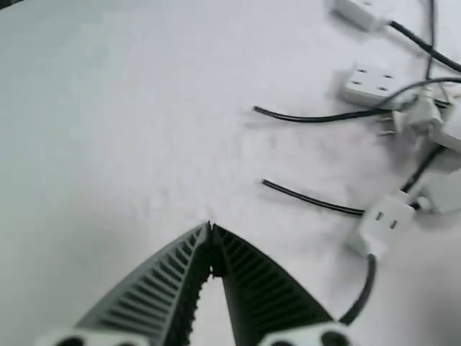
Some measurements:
**Sweeping upward from the bottom border of the picture, would the plug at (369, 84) be reached before the white connector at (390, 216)?**
No

**If you faced the camera, which of your ears, left or right, would be farther from the white connector?**
Right

**Which side edge of the image, left or right, would the white connector reach if pushed sideways along the longest route out?**
Left

